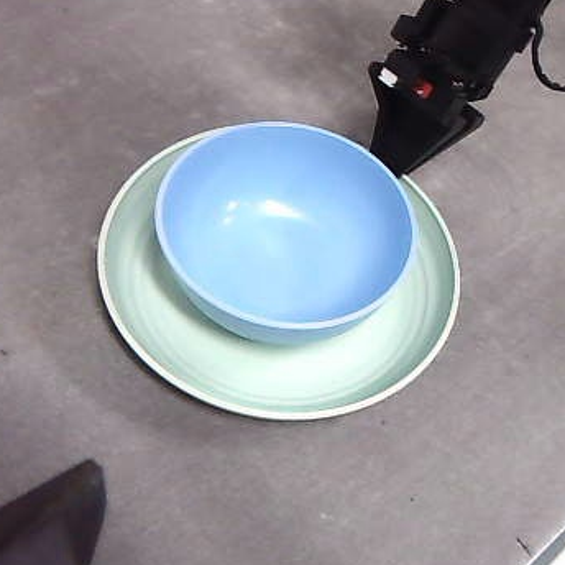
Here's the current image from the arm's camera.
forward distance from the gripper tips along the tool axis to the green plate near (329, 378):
0.257 m
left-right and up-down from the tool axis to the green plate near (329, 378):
Left by 0.030 m; down by 0.111 m
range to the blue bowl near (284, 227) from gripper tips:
0.343 m
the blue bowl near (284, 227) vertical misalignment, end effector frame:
Down by 0.047 m
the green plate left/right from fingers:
Left by 0.030 m
